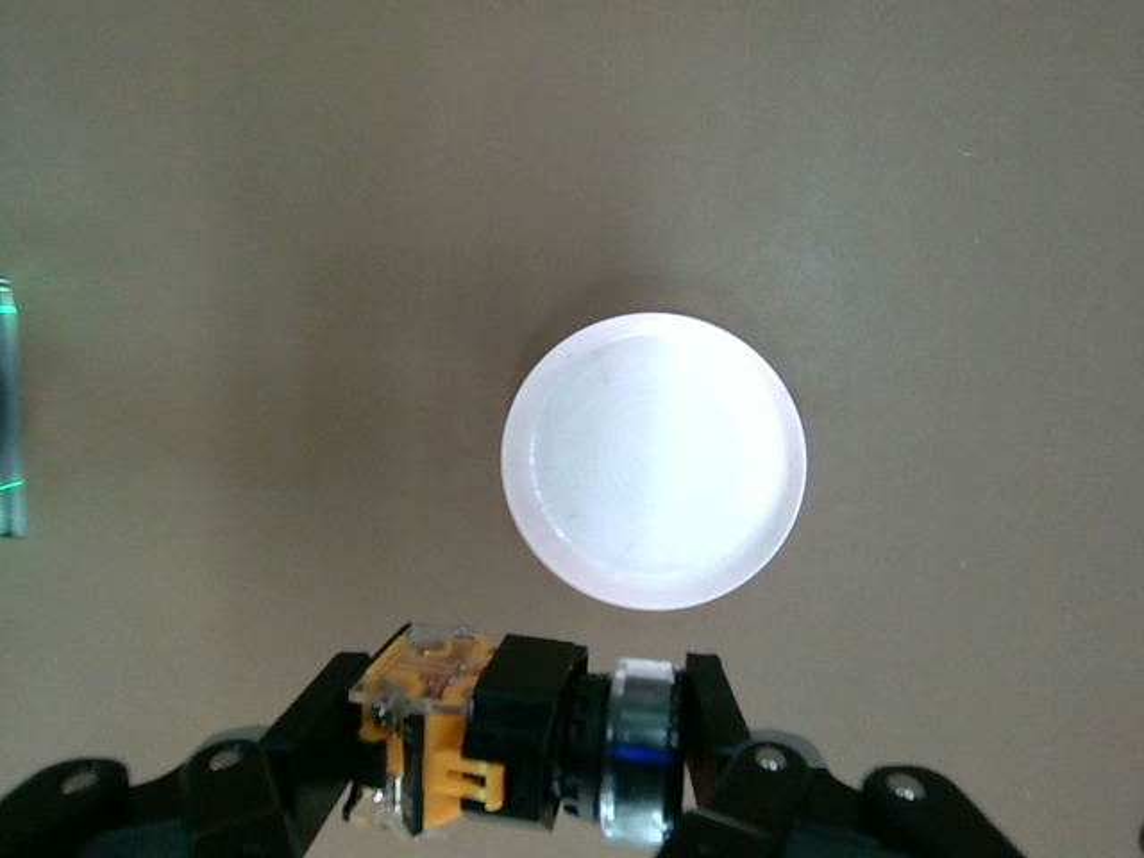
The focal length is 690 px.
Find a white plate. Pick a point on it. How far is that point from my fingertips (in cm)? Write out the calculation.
Where the fingertips would meet: pixel (530, 683), depth ≈ 16.4 cm
White plate: pixel (653, 447), depth ≈ 43.7 cm
Forward = object depth - fingertip depth = 43.7 - 16.4 = 27.3 cm
Right of the fingertips ≈ 5.9 cm
Down from the fingertips ≈ -5.0 cm
Straight-line distance = √(forward² + right² + down²) = √(27.3² + 5.9² + (-5.0)²) = 28.4 cm
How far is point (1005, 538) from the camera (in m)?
0.41
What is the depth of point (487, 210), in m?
0.43
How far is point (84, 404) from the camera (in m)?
0.50
